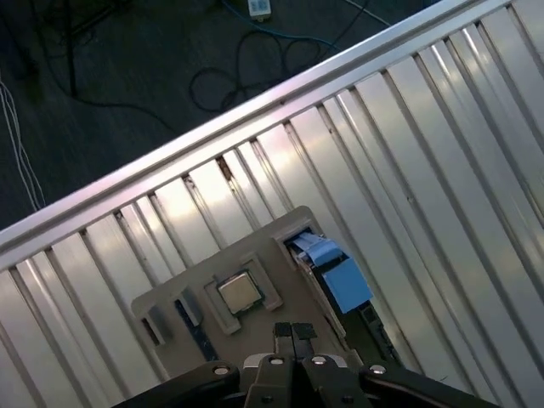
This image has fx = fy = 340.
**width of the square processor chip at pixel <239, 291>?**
approx. 1.3 inches

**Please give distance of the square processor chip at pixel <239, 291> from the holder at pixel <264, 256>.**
approx. 1.7 inches

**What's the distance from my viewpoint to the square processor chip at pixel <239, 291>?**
approx. 12.9 inches

